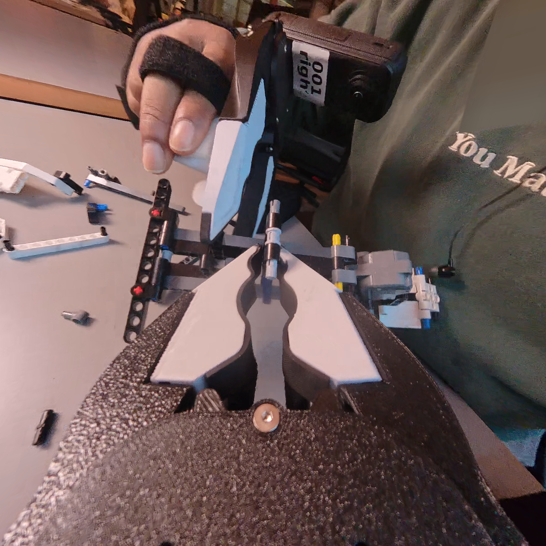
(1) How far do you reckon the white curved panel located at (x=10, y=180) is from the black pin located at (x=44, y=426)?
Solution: 235 mm
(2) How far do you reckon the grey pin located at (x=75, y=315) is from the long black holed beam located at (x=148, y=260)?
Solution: 87 mm
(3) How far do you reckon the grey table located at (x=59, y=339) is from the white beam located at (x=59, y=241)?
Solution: 99 mm
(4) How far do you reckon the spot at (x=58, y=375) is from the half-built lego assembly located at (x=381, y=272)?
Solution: 213 mm
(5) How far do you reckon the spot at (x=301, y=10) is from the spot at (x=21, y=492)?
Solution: 1223 mm
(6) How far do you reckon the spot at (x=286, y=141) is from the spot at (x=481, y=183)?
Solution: 1509 mm
